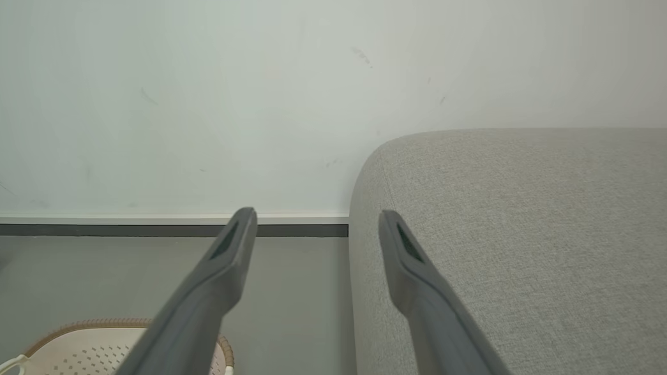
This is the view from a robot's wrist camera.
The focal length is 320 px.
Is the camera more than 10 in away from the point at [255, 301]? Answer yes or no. Yes.
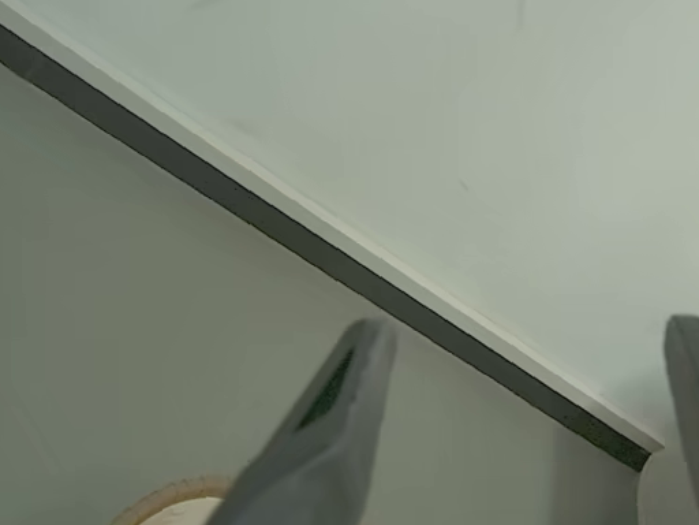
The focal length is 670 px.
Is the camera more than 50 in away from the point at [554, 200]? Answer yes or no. No.
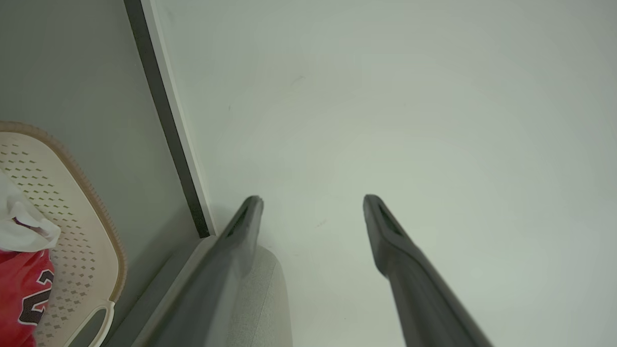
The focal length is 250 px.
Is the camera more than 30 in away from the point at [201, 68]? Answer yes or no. No.
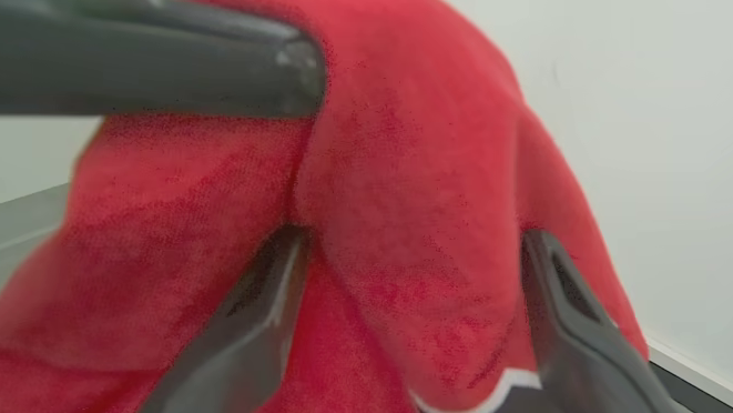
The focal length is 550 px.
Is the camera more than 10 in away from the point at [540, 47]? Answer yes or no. Yes.
